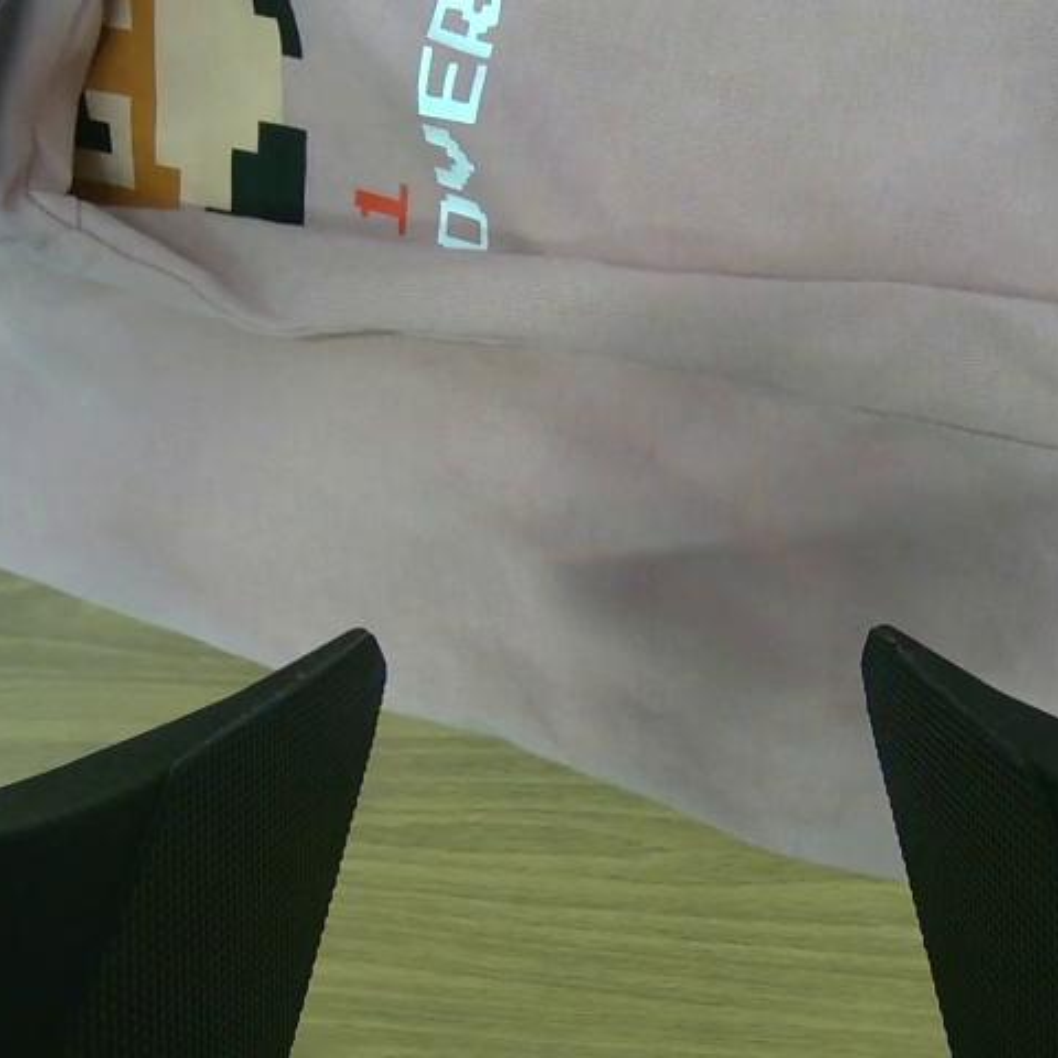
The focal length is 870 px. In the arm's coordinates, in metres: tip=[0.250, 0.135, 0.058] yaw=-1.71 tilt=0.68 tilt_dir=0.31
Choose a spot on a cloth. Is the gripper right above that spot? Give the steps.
Cloth: pixel (629, 358)
Where the gripper would land: (690, 573)
Error right in the picture ≈ -0.012 m
Error up in the picture ≈ 0.046 m
Picture right, in the arm's axes = (cos(yaw), sin(yaw)) = (cos(-1.71), sin(-1.71)) = (-0.139, -0.990)
Picture up, in the arm's axes = (-sin(yaw), cos(yaw)) = (0.990, -0.139)
Move = error right × picture right + error up × picture up = -0.012 × (-0.139, -0.990) + 0.046 × (0.990, -0.139) = (0.047, 0.005) m
New position = tip + move = (0.250, 0.135) + (0.047, 0.005) = (0.297, 0.140) m
Distance to move = √(0.047² + 0.005²) = 0.047 m
Lined up (within 0.02 m)? 0.047 ≥ 0.02, so no
